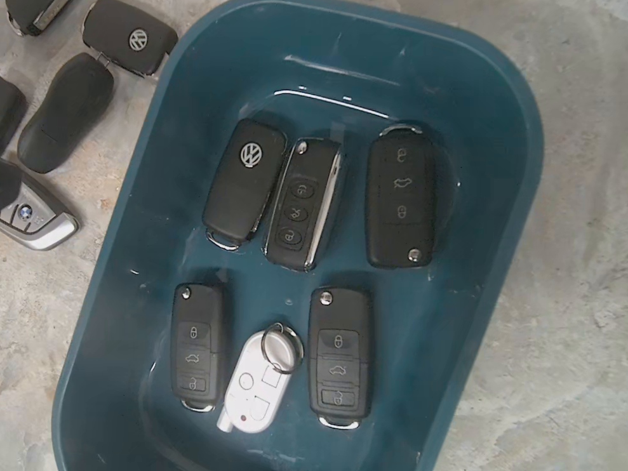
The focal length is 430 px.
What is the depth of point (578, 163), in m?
0.214
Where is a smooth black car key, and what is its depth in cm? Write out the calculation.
Location: (196, 332)
Edges: (199, 284), (199, 411)
Span in the image = 411 - 284 = 127 px
Physical span ≈ 6.9 cm
Depth = focal length × physical span / span in the image = 430 × 6.9 / 127 = 23.4 cm
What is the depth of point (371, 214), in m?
0.220
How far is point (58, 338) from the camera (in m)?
0.294
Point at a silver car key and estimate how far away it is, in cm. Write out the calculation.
Location: (39, 221)
Edges: (19, 242), (53, 195)
Span in the image = √((53 - 19)² + (242 - 195)²) = 58 px
Physical span ≈ 3.8 cm
Depth = focal length × physical span / span in the image = 430 × 3.8 / 58 = 28.2 cm
